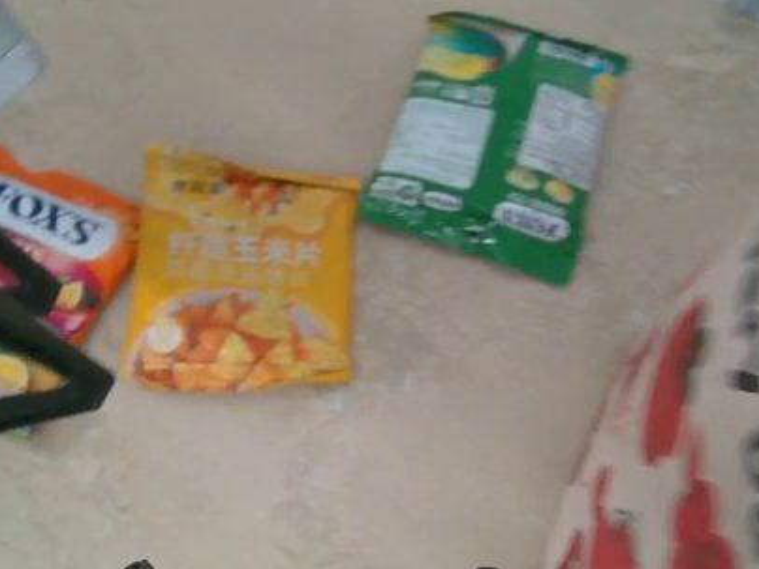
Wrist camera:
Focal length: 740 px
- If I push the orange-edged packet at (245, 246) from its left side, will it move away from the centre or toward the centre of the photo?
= toward the centre
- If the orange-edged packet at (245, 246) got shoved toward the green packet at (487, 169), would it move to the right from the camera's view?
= yes
